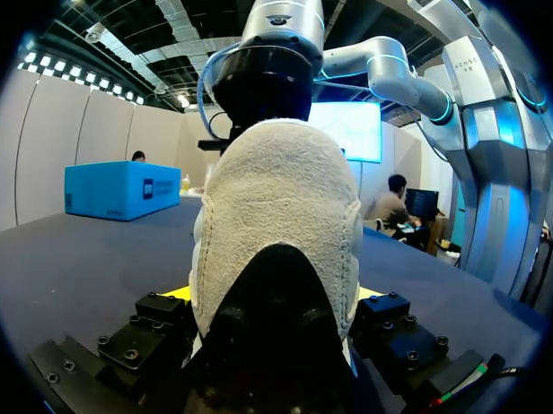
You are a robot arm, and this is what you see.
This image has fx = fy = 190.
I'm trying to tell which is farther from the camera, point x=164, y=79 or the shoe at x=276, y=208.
point x=164, y=79
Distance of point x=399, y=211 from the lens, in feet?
5.6
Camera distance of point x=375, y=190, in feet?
6.7
